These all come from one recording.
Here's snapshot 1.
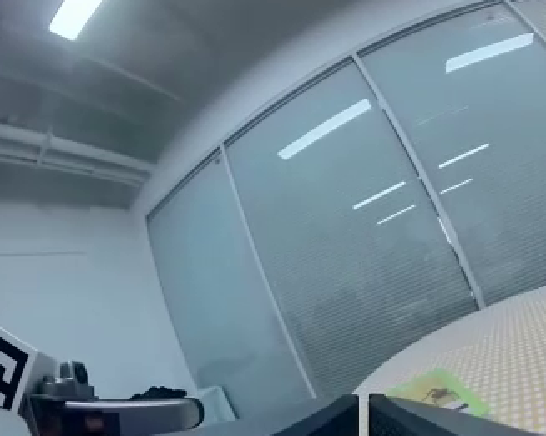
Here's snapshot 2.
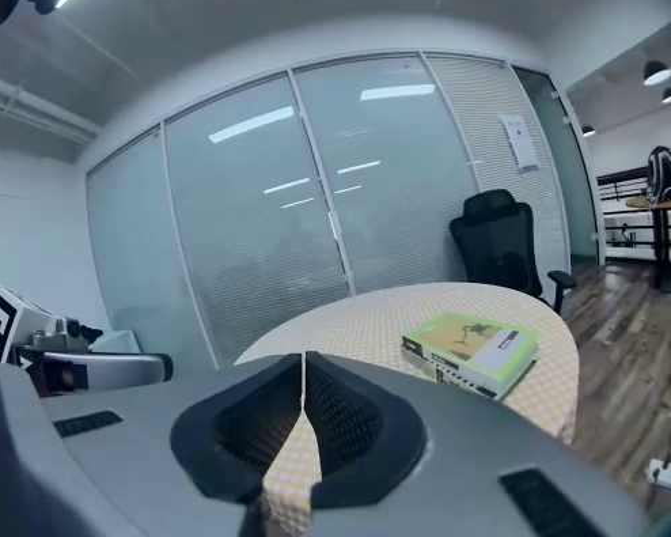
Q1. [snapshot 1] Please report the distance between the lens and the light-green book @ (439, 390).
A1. 0.321m or so.

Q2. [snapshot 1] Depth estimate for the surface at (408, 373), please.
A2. The camera is 0.532m from the surface at (408, 373).

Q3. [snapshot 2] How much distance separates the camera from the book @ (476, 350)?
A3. About 0.376m from the camera.

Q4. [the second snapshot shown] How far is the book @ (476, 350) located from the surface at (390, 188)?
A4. It's about 1.129m.

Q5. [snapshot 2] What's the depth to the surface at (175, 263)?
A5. Somewhere near 1.209m.

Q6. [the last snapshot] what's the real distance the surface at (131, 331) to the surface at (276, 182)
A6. Approximately 1.762m.

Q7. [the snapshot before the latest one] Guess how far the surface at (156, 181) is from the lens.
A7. 2.478m or so.

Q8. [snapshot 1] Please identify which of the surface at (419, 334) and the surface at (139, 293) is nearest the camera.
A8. Closer: the surface at (419, 334)

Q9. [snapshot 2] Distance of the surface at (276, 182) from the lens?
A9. Maybe 1.212m.

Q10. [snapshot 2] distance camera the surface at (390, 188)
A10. That's 1.274m.

